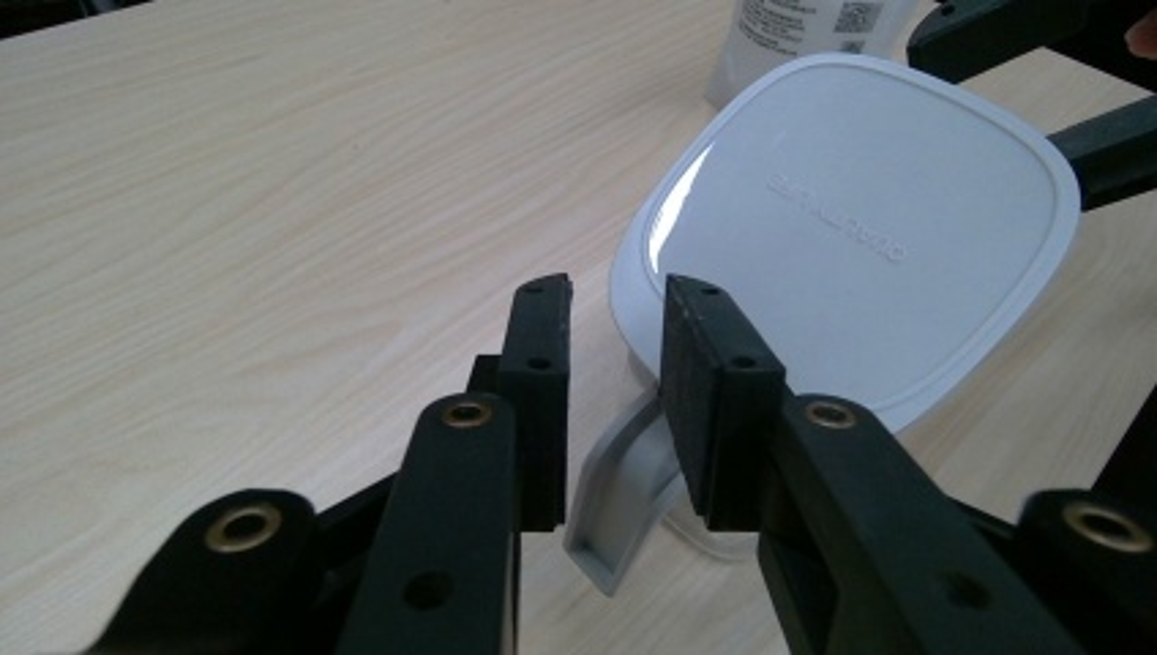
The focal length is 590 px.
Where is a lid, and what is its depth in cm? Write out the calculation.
Pixel: (866, 200)
Edge pixels: (701, 137), (978, 358)
Apparent size = sqrt((978 - 701)^2 + (358 - 137)^2) = 354 px
True size: about 8.5 cm
Depth = focal length * true size / apparent size = 590 * 8.5 / 354 = 14.2 cm
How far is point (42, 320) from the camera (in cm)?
25.6
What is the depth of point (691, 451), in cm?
9.2
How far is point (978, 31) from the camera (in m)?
0.147
